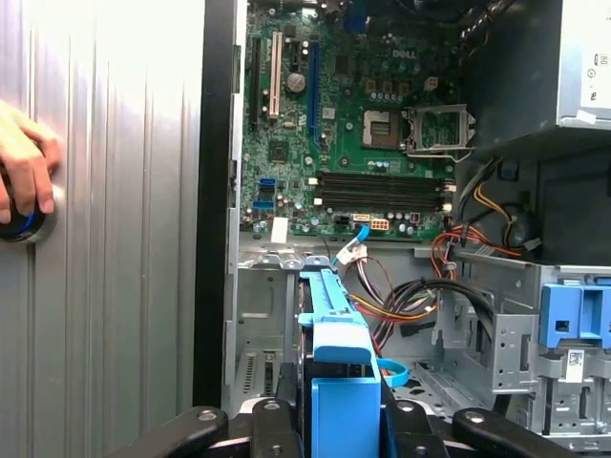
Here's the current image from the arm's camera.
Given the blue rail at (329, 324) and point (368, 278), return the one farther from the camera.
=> Point (368, 278)
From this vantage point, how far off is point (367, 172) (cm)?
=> Approximately 41.0 cm
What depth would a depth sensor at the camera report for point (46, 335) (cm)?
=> Approximately 40.4 cm
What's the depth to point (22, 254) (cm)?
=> Approximately 39.8 cm
